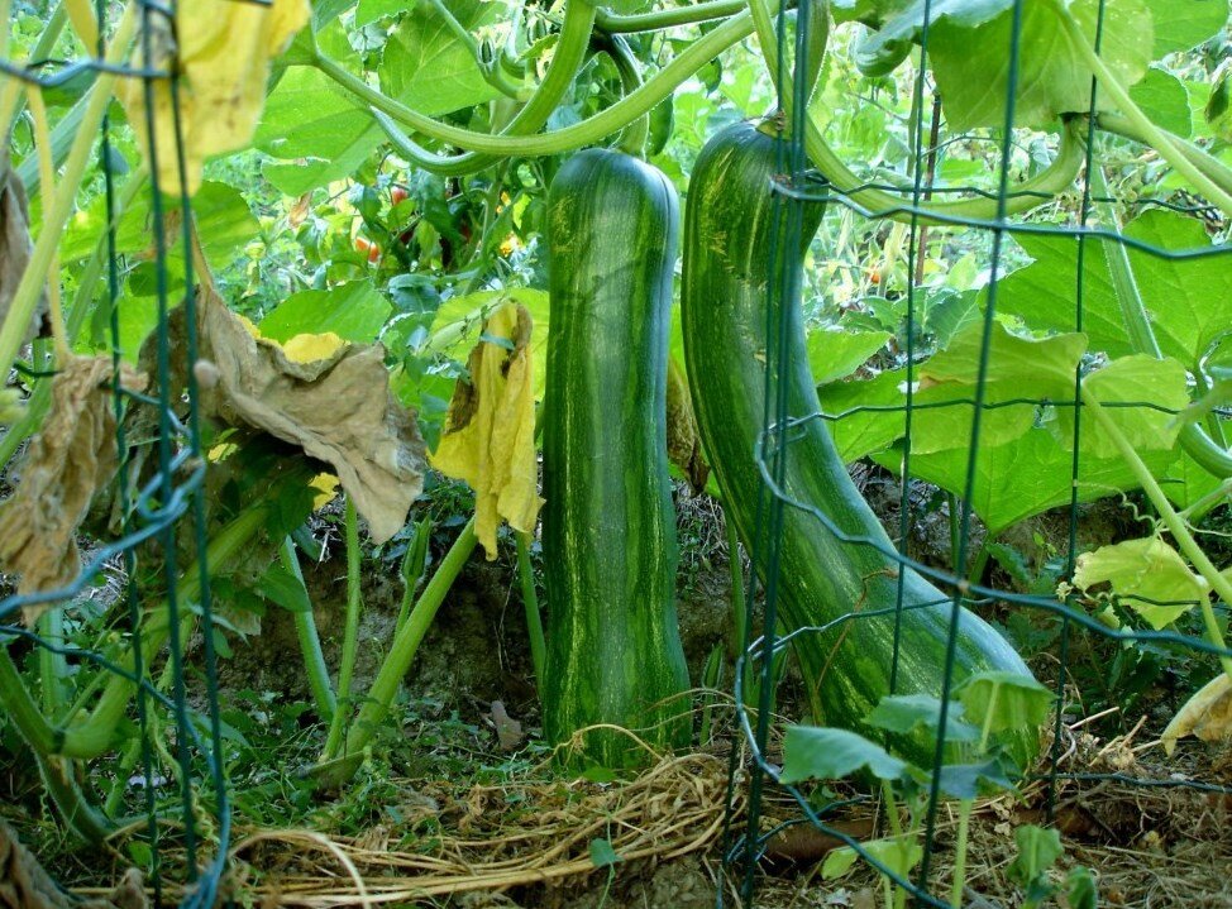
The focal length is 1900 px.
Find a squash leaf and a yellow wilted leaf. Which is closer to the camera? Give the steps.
Squash leaf: at (1144, 578), depth ≈ 122.0 cm
Yellow wilted leaf: at (496, 427), depth ≈ 138.0 cm
Comparison: 122.0 < 138.0
Closer: squash leaf
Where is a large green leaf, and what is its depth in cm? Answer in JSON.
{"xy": [1022, 475], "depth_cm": 149.5}
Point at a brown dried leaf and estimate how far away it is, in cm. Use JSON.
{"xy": [320, 412], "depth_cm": 124.9}
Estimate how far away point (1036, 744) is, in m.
1.350
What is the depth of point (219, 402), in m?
1.224
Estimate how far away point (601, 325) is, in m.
1.463
